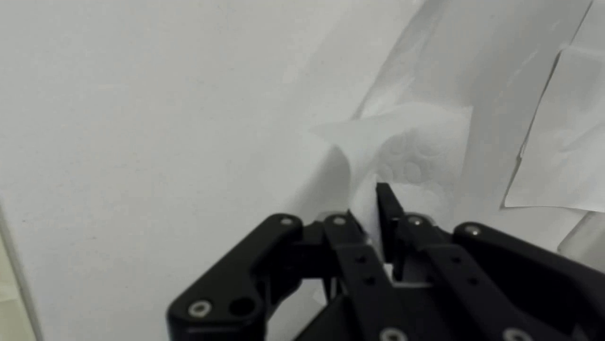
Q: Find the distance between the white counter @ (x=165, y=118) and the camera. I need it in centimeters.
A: 17.4cm, roughly.
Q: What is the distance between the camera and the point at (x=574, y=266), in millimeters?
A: It's 101mm away.
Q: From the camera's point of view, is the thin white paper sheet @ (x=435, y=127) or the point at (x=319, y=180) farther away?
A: Probably the point at (x=319, y=180).
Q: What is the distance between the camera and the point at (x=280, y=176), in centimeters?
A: Roughly 20.6cm.
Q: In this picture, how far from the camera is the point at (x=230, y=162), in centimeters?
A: Approximately 19.3cm.
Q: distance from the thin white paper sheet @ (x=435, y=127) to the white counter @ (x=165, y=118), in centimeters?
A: About 13.5cm apart.
